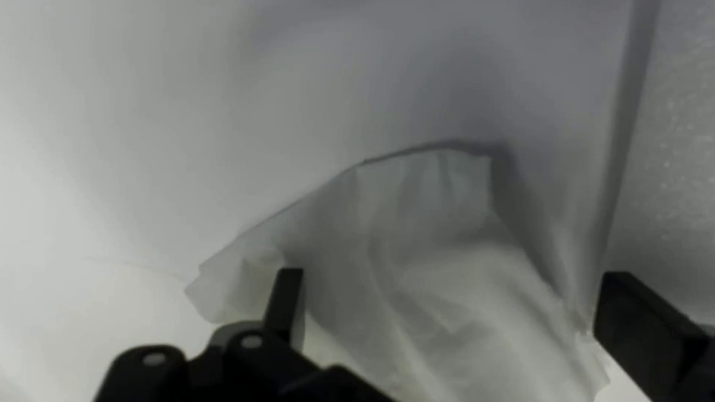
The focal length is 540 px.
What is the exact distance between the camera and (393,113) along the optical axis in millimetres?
175

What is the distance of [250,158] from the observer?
186 millimetres

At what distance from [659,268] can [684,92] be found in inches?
2.03

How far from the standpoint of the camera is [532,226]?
0.566 ft

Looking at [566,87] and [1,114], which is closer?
[566,87]

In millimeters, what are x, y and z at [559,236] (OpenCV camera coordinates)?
(63, 11, 171)

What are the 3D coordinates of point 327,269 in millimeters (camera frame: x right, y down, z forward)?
(-10, 23, 182)

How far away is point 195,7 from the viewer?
0.18m

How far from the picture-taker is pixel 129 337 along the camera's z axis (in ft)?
0.68

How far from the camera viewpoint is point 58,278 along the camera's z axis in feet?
0.68

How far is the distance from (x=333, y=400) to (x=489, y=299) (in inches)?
3.82

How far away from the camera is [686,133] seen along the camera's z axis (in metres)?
0.16

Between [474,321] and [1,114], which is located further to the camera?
[1,114]

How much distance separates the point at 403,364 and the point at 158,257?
97mm

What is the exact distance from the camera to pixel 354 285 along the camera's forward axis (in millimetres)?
181

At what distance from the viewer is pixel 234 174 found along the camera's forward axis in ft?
0.62

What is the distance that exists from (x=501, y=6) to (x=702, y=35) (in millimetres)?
55

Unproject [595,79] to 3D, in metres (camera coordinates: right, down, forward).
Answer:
(0.069, -0.035, 0.163)

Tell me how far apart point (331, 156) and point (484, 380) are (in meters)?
0.09

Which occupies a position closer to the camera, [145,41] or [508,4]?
[508,4]

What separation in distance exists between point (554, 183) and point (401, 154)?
48mm
